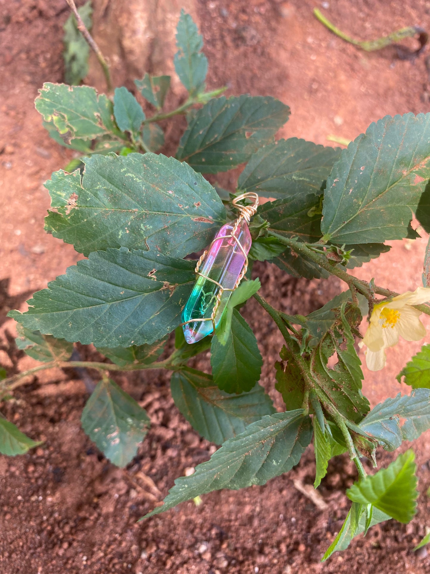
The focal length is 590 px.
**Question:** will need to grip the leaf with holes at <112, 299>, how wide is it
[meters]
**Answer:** 0.028 m

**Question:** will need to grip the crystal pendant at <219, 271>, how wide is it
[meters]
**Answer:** 0.011 m

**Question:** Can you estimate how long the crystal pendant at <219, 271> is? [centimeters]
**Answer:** 4.0 cm

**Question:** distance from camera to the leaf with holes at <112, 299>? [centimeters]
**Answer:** 17.4 cm

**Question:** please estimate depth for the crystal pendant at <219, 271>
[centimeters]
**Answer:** 17.6 cm

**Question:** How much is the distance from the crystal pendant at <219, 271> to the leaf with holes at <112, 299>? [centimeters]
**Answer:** 3.3 cm

